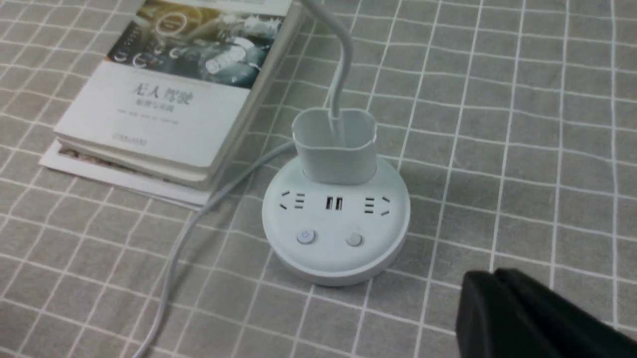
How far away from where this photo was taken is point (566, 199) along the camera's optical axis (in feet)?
1.337

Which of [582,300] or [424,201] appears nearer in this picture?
[582,300]

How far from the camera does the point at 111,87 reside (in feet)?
1.628

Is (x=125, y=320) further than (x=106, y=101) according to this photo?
No

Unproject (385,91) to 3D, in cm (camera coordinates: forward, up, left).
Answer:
(49.2, 10.4, -6.3)

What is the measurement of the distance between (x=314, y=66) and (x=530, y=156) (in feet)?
0.828

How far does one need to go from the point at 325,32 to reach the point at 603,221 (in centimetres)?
36.0

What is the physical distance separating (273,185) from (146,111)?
168 millimetres

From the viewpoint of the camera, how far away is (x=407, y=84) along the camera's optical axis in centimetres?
49.5

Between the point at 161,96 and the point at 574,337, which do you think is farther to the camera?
the point at 161,96

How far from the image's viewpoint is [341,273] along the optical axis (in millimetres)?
373

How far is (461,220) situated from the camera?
0.410m

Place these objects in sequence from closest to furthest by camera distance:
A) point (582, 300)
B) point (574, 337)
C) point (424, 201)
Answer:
point (574, 337) → point (582, 300) → point (424, 201)

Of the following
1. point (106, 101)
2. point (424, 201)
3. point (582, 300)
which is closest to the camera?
point (582, 300)

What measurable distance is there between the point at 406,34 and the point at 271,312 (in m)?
0.349

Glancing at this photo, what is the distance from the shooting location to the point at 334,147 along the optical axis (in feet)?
1.228

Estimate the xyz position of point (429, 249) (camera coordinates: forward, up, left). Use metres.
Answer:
(0.400, -0.055, -0.090)

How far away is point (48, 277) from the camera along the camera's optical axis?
431 mm

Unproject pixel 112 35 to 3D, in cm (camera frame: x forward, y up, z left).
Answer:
(59.9, 20.0, 28.4)

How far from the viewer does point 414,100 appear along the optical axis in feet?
1.584

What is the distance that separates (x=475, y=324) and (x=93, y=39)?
0.652 metres

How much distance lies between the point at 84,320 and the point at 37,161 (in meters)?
0.207

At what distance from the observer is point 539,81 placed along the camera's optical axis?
0.474 metres
